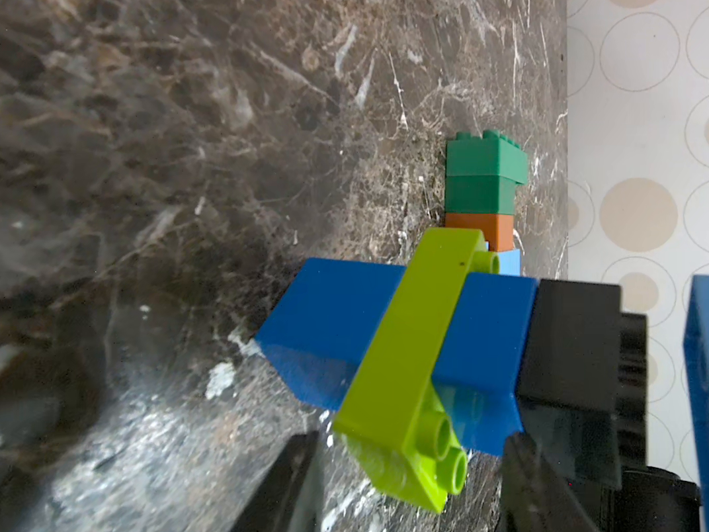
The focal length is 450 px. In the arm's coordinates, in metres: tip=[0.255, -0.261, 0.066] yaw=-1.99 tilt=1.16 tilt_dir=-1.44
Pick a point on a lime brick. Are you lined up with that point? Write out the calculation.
Lime brick: pixel (413, 352)
Spot straight below the gripper: (407, 455)
Error right in the picture ≈ 0.011 m
Error up in the picture ≈ 0.017 m
Picture right, in the arm's axes = (cos(yaw), sin(yaw)) = (cos(-1.99), sin(-1.99)) = (-0.407, -0.913)
Picture up, in the arm's axes = (-sin(yaw), cos(yaw)) = (0.913, -0.407)
Move = error right * picture right + error up * picture up = 0.011 * (-0.407, -0.913) + 0.017 * (0.913, -0.407) = (0.011, -0.017) m
Goal = tip + move = (0.255, -0.261) + (0.011, -0.017) = (0.266, -0.278) m
Distance to move = sqrt(0.011^2 + (-0.017)^2) = 0.02025 m
Lined up (within 0.02 m)? 0.02025 >= 0.02, so no
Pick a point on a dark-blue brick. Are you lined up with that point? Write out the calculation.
Dark-blue brick: pixel (331, 331)
Spot straight below the gripper: (407, 455)
Error right in the picture ≈ 0.015 m, ignoring height (the point only appears left of the landing spot because of the viewpoint)
Error up in the picture ≈ 0.019 m
Picture right, in the arm's axes = (cos(yaw), sin(yaw)) = (cos(-1.99), sin(-1.99)) = (-0.407, -0.913)
Picture up, in the arm's axes = (-sin(yaw), cos(yaw)) = (0.913, -0.407)
Move = error right * picture right + error up * picture up = 0.015 * (-0.407, -0.913) + 0.019 * (0.913, -0.407) = (0.011, -0.021) m
Goal = tip + move = (0.255, -0.261) + (0.011, -0.021) = (0.266, -0.282) m
Distance to move = sqrt(0.011^2 + (-0.021)^2) = 0.024 m
Lined up (within 0.02 m)? 0.024 >= 0.02, so no
